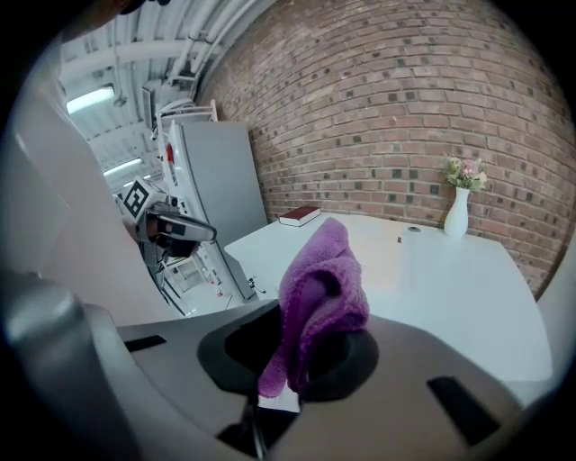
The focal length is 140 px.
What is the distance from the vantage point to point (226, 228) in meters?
0.991

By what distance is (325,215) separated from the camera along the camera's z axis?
83.5cm

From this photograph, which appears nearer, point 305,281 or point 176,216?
point 305,281

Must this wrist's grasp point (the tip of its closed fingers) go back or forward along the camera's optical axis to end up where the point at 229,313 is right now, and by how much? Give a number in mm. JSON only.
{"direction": "back", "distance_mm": 28}

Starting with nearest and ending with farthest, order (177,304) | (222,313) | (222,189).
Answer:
(222,313) → (222,189) → (177,304)

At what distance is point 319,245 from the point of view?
0.101 m

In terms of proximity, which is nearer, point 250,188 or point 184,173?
point 184,173

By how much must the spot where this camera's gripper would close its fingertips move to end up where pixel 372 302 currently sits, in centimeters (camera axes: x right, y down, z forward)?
(20.2, 11.4, 16.1)

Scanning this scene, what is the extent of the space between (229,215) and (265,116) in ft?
2.699

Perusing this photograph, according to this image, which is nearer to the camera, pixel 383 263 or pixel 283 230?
pixel 383 263

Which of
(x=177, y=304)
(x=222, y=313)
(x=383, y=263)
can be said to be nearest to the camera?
(x=222, y=313)

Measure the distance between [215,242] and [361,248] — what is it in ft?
3.110

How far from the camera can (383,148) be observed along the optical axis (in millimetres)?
506

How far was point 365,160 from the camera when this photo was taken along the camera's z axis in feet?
1.935

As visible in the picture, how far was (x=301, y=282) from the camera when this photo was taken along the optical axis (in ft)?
0.277

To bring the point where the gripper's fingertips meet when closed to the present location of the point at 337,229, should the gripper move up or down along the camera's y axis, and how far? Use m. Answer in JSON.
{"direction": "up", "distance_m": 0.054}

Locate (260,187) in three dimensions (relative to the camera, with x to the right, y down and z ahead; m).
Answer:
(-0.274, -0.417, 1.254)

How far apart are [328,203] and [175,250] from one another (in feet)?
2.697

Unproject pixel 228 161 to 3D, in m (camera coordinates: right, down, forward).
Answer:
(-0.455, -0.519, 0.899)

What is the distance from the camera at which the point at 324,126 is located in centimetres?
64.0

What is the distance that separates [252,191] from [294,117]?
0.652 m

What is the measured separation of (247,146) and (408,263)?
1255 mm

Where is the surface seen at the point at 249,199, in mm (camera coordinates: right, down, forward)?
(-333, -267, 1105)

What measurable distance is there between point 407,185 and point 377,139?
264 mm

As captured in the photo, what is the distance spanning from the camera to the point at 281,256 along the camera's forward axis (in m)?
0.523

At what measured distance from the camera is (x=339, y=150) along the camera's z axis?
25.78 inches

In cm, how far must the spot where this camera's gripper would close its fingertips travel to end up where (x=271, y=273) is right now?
35.1
